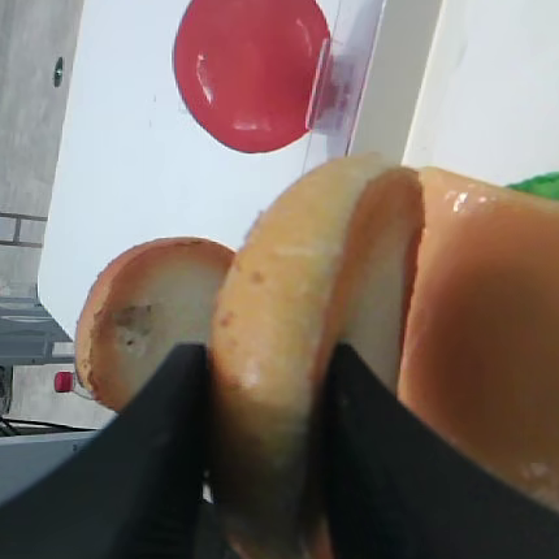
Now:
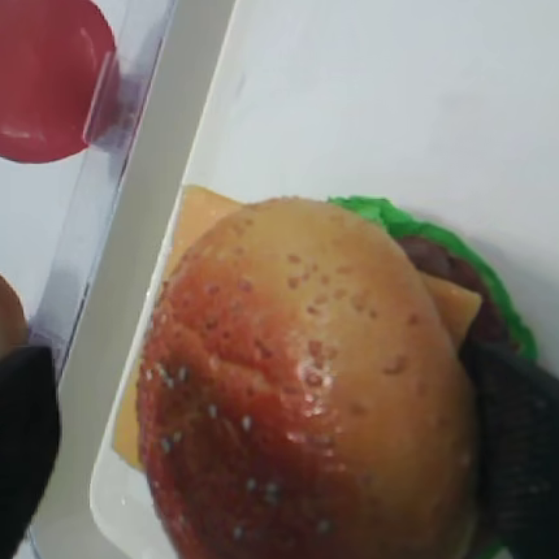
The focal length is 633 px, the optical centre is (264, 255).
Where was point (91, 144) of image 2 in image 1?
[311, 129]
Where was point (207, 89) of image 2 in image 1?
[424, 61]
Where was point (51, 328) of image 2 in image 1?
hidden
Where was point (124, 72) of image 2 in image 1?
[336, 54]
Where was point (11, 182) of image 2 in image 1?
[235, 168]
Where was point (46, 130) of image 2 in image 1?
[271, 121]
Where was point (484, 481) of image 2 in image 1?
on the gripper
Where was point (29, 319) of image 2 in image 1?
hidden
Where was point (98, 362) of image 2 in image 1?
hidden
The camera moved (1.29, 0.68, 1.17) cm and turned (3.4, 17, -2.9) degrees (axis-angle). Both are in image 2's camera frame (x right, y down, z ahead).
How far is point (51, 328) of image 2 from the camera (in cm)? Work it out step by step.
Match in image 1: hidden, so can't triangulate
Depth ≈ 30.6 cm
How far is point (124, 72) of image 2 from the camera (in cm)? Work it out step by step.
Match in image 1: (336, 54)
Lens distortion: small
Without the rotation = (336, 54) rotated by (-3.4, -17, 2.9) degrees = (156, 92)
Disparity in x = 156 - 124 = 32 px
Pixels from centre = 156 - 264 = -108 px
Depth = (focal length · move right - pixels from centre · move ahead) / disparity = (633 · 1.29 - (-108) · 1.17) / 32 = (816.57 - (-126.36)) / 32 = 942.93 / 32 = 29.5 cm
